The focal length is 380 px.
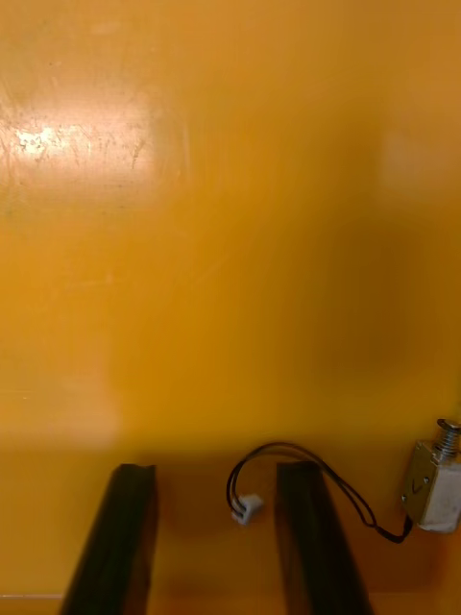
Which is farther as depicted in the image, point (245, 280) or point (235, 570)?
point (235, 570)

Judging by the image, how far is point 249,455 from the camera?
4.08 inches

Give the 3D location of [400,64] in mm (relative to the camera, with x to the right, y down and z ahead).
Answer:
(39, -51, 82)

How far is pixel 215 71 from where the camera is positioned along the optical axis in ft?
0.266

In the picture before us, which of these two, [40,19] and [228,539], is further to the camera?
[228,539]

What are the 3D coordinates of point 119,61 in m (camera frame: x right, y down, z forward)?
(-0.022, -0.051, 0.080)

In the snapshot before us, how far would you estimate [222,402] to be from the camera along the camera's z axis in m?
0.100

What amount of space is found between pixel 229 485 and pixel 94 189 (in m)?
0.085

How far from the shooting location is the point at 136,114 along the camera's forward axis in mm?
83

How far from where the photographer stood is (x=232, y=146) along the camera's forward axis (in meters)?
0.085

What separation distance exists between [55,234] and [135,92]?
0.037 meters

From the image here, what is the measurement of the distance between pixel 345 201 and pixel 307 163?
12 millimetres

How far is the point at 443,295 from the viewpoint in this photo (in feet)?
0.310

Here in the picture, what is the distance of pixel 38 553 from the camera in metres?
0.110

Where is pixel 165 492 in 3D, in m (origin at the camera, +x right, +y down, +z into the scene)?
(-0.016, 0.055, 0.106)

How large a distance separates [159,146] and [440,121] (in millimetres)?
64

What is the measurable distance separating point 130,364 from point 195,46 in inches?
2.94

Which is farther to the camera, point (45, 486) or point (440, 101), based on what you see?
point (45, 486)

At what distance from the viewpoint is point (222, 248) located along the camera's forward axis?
0.090 meters

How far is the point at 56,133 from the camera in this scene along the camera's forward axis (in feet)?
0.273

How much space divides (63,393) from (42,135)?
0.063 meters
